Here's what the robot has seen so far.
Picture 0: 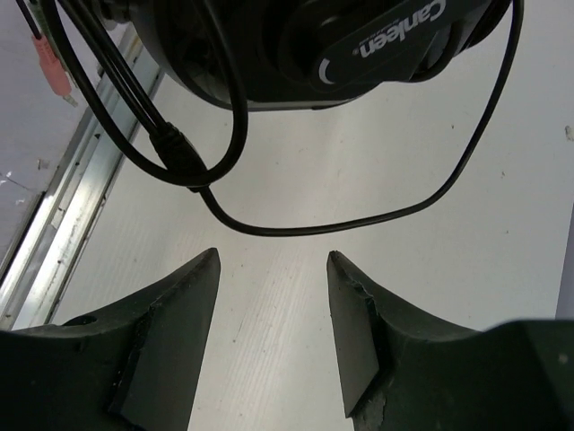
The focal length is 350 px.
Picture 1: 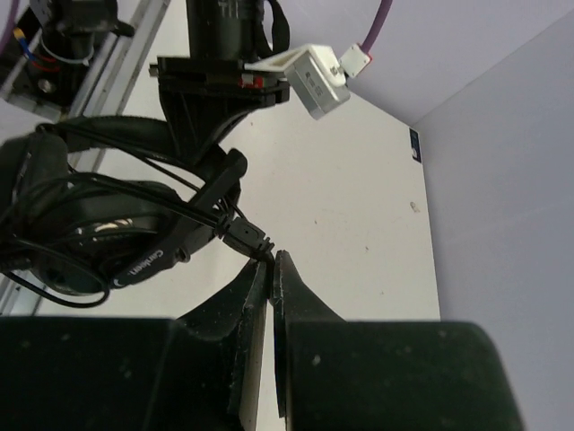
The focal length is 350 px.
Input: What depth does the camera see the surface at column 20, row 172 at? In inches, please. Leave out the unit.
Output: 8.1
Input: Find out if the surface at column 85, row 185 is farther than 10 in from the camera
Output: nope
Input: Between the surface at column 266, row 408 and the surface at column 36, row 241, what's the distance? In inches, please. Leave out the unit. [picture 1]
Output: 6.8
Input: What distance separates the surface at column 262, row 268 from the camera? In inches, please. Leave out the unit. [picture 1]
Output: 4.8
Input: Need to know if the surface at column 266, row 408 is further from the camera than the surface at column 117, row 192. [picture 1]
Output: nope
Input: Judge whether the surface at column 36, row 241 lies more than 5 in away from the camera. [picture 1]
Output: yep
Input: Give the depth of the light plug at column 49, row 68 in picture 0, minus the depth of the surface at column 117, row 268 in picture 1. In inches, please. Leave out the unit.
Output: 2.6
